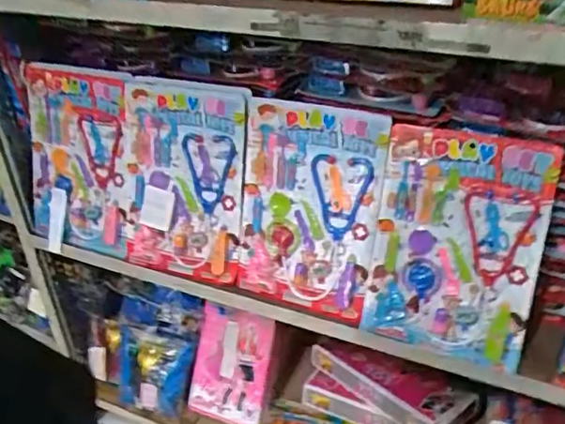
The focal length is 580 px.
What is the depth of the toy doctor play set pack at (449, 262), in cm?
102.2
